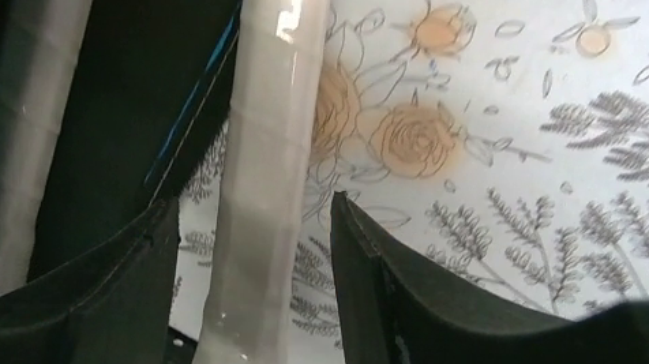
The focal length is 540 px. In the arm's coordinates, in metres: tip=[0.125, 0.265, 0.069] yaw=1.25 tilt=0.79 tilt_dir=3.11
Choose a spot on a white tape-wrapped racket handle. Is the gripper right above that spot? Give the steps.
White tape-wrapped racket handle: at (239, 361)
Spot straight below the gripper: (265, 201)
Gap right in the picture ≈ -0.007 m
Gap up in the picture ≈ -0.050 m
Picture right, in the arm's axes = (cos(yaw), sin(yaw)) = (cos(1.25), sin(1.25)) = (0.315, 0.949)
Picture up, in the arm's axes = (-sin(yaw), cos(yaw)) = (-0.949, 0.315)
Move = gap right × picture right + gap up × picture up = -0.007 × (0.315, 0.949) + (-0.050) × (-0.949, 0.315) = (0.045, -0.022) m
New position = tip + move = (0.125, 0.265) + (0.045, -0.022) = (0.170, 0.243) m
Distance to move = √(0.045² + (-0.022)²) = 0.050 m
Lined up (within 0.02 m)? 0.050 ≥ 0.02, so no
